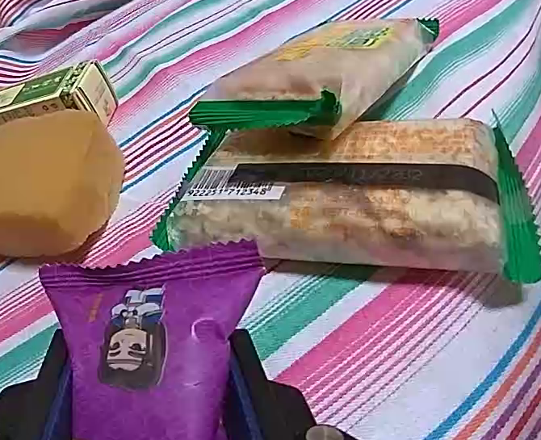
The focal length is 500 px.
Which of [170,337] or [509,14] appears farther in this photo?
[509,14]

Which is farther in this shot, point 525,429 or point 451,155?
point 451,155

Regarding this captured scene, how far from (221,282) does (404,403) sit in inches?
2.05

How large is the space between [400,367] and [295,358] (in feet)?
0.091

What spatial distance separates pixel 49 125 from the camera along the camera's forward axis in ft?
0.599

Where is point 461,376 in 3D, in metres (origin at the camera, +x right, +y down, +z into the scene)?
(0.047, 0.036, 0.108)

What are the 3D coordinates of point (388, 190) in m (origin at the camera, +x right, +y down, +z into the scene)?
(0.031, -0.007, 0.128)

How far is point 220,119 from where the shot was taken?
0.158 metres

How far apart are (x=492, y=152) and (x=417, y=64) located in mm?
84

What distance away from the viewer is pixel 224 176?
0.152m

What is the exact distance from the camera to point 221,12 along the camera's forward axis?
0.975 feet

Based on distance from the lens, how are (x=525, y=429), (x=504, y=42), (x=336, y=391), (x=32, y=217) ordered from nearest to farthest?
(x=525, y=429) < (x=336, y=391) < (x=32, y=217) < (x=504, y=42)

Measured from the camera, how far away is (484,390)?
10.3 cm

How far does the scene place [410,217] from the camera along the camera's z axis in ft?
0.398

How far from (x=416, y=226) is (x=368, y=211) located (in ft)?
0.044

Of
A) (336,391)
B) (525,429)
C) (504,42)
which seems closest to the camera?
(525,429)

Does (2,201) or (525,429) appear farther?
(2,201)

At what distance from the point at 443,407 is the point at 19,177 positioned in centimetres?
15.6

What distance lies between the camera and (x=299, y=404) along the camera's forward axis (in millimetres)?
93

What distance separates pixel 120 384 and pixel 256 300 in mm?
56

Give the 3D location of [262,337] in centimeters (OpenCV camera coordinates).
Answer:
(-0.2, 3.2, 13.2)

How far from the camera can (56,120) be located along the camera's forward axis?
0.604 feet

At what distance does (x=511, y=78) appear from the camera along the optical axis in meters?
0.178
